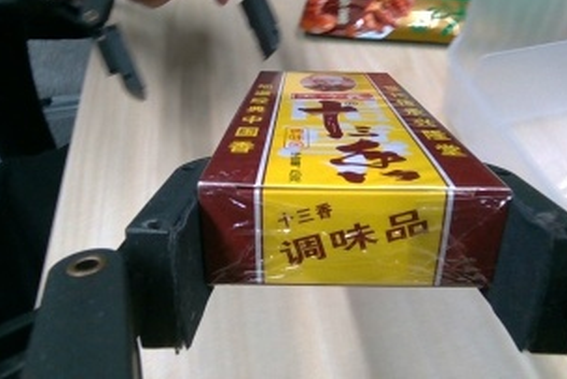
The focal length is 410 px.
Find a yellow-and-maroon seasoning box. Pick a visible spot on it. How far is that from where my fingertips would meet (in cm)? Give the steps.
Where the fingertips would meet: at (332, 178), depth ≈ 11.2 cm
Yellow-and-maroon seasoning box: at (344, 183), depth ≈ 7.9 cm
Ahead = object depth - fingertip depth = 7.9 - 11.2 = -3.3 cm
Right of the fingertips ≈ 0.0 cm
Down from the fingertips ≈ -0.1 cm
Distance = sqrt(ahead^2 + right^2 + down^2) = sqrt((-3.3)^2 + 0.0^2 + (-0.1)^2) = 3.3 cm
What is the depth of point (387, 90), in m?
0.175
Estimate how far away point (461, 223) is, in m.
0.079
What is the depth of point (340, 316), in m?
0.200
